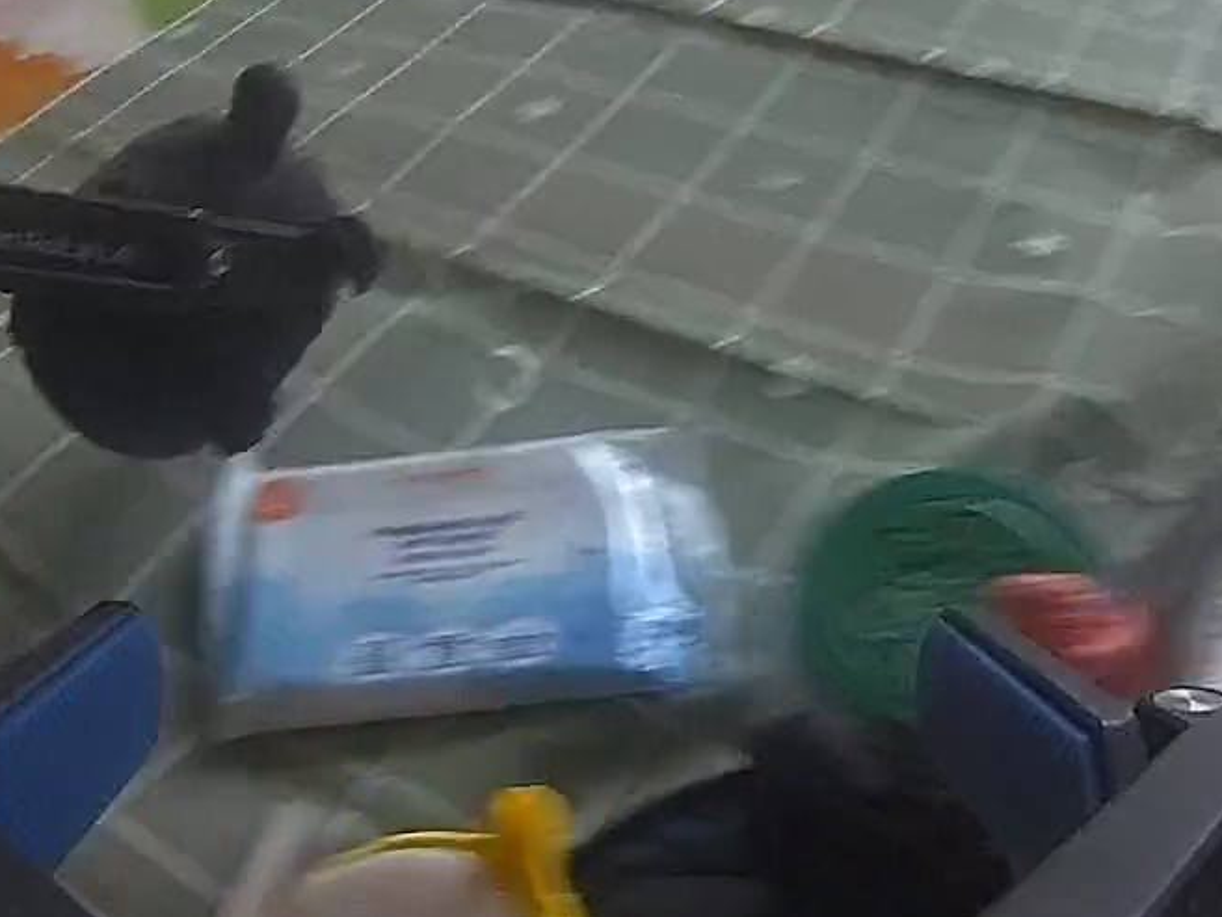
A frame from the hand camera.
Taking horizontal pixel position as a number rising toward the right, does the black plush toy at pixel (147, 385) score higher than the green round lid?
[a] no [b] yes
a

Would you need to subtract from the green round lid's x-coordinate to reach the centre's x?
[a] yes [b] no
a

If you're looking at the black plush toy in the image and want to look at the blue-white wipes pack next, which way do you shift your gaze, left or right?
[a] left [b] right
b

